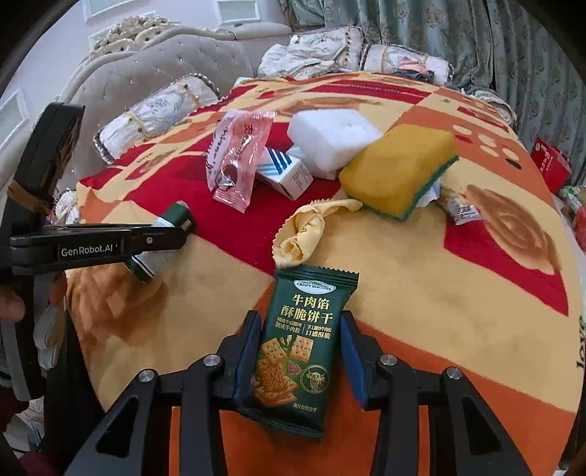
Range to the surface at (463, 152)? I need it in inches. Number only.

9.0

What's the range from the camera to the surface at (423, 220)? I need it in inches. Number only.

6.5

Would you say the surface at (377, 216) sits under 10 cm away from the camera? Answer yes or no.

No.

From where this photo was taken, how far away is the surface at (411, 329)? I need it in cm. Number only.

11.7

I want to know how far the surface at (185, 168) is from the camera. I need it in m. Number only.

0.285

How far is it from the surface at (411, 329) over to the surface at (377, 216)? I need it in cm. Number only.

9.5

